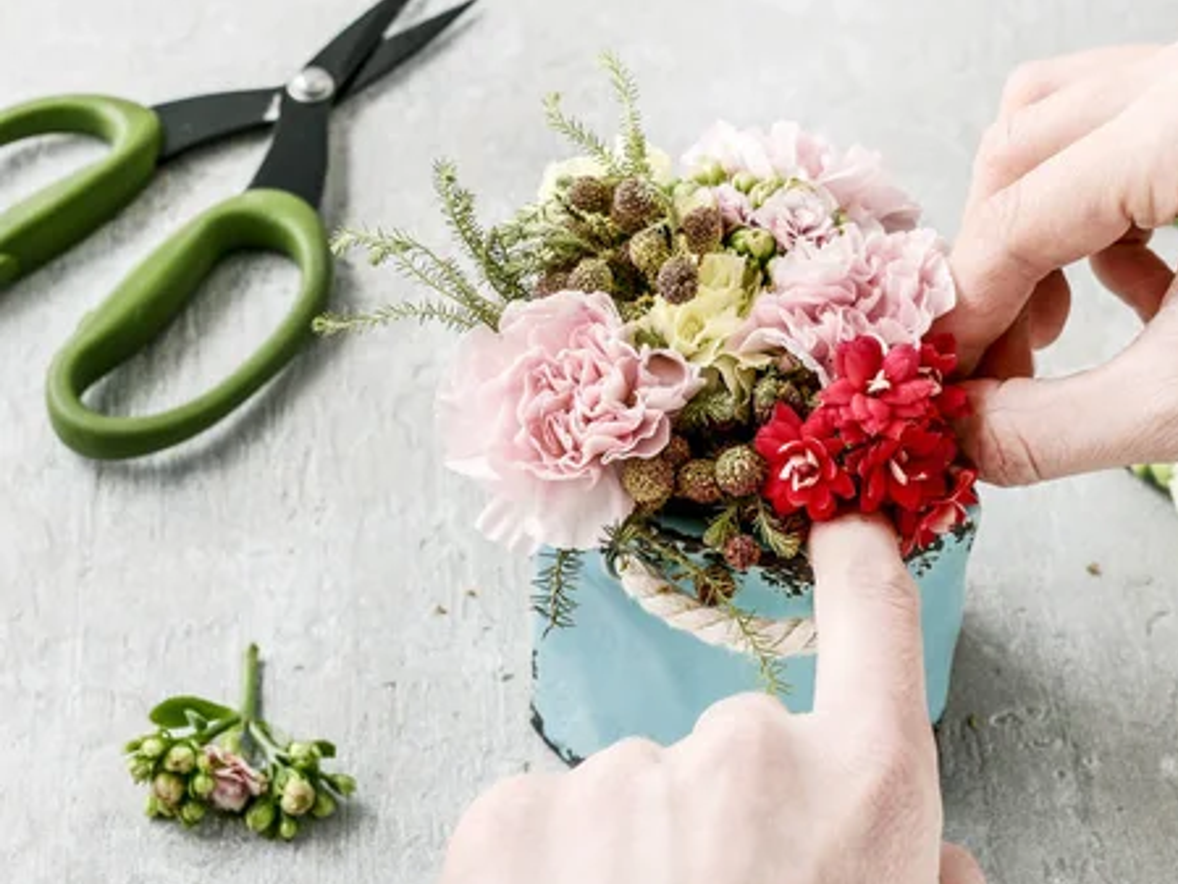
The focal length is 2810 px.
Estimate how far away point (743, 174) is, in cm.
69.7
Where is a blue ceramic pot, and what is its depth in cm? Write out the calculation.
Location: (691, 672)
Opposite edges: (539, 688), (958, 604)
Size in the image = √((958 − 539)² + (688 − 604)²) = 427 px
Actual size ≈ 11.2 cm
Depth = focal length × actual size ÷ size in the image = 2810 × 11.2 ÷ 427 = 73.7 cm
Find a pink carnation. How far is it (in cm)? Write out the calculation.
Location: (557, 418)
Opposite edges: (499, 541), (609, 300)
Size in the image = √((609 − 499)² + (541 − 300)²) = 265 px
Actual size ≈ 6.1 cm
Depth = focal length × actual size ÷ size in the image = 2810 × 6.1 ÷ 265 = 64.7 cm
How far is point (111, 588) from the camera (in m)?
0.816
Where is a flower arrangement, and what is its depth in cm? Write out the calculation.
Location: (691, 355)
Opposite edges: (324, 318), (964, 397)
Size in the image = √((964 − 324)² + (397 − 318)²) = 645 px
Actual size ≈ 15.1 cm
Depth = focal length × actual size ÷ size in the image = 2810 × 15.1 ÷ 645 = 65.8 cm
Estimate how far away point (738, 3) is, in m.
0.999
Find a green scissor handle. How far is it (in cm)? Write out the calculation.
Location: (163, 308)
Opposite edges: (61, 439), (316, 211)
Size in the image = √((316 − 61)² + (439 − 211)²) = 342 px
Actual size ≈ 10.3 cm
Depth = focal length × actual size ÷ size in the image = 2810 × 10.3 ÷ 342 = 84.6 cm
